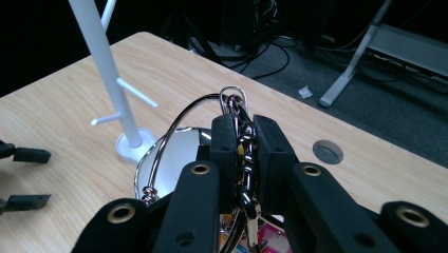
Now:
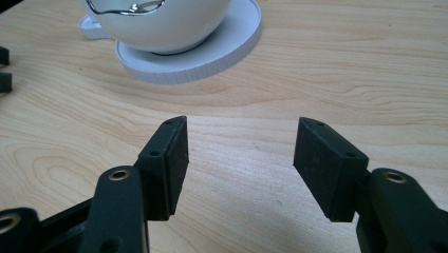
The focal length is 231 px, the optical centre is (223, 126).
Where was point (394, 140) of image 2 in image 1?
out of view
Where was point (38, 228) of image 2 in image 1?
on the gripper
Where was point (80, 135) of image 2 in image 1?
out of view
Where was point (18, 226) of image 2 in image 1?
on the gripper
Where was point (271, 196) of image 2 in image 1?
out of view
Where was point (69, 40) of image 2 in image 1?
[104, 151]
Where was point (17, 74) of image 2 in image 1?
[52, 181]
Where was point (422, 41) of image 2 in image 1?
out of view
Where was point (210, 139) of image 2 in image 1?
out of view
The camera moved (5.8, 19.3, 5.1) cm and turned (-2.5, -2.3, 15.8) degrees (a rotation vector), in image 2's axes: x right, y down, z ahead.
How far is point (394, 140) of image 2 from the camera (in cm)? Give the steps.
Same point in image 1: out of view, so can't triangulate
Depth ≈ 15.0 cm
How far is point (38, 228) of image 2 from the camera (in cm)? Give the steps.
Same point in image 1: it moves with the camera, so can't triangulate
Depth ≈ 5.8 cm
